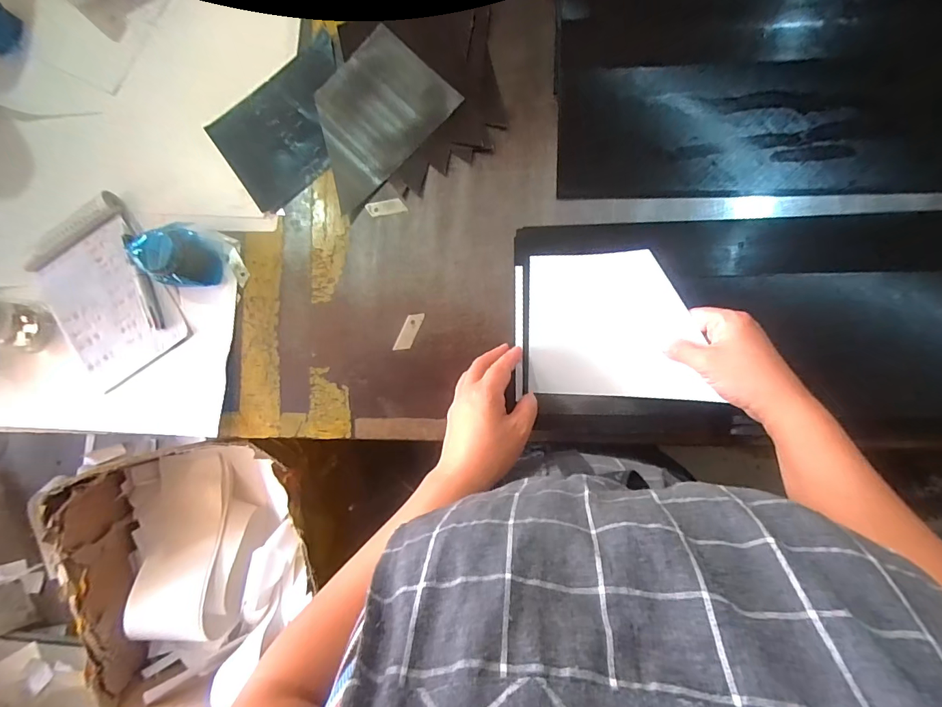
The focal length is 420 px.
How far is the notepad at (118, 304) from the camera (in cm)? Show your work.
Opposite edges: (65, 219), (149, 366)
True size ≈ 21.4 cm
Size in pixels = √((149 - 65)² + (366 - 219)²) = 169 px
Distance from the camera = focal length · true size / size in pixels = 420 · 21.4 / 169 = 53.2 cm
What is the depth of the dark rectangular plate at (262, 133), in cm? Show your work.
Opposite edges: (212, 142), (333, 43)
True size ≈ 19.4 cm
Size in pixels = √((333 - 212)² + (142 - 43)²) = 156 px
Distance from the camera = focal length · true size / size in pixels = 420 · 19.4 / 156 = 52.2 cm
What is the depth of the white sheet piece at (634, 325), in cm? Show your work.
Opposite edges: (525, 338), (704, 338)
True size ≈ 18.1 cm
Size in pixels = 704 - 525 = 179 px
Distance from the camera = focal length · true size / size in pixels = 420 · 18.1 / 179 = 42.5 cm
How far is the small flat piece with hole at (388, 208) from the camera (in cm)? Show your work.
Opposite edges: (366, 211), (405, 204)
True size ≈ 4.6 cm
Size in pixels = √((405 - 366)² + (211 - 204)²) = 40 px
Distance from the camera = focal length · true size / size in pixels = 420 · 4.6 / 40 = 48.3 cm
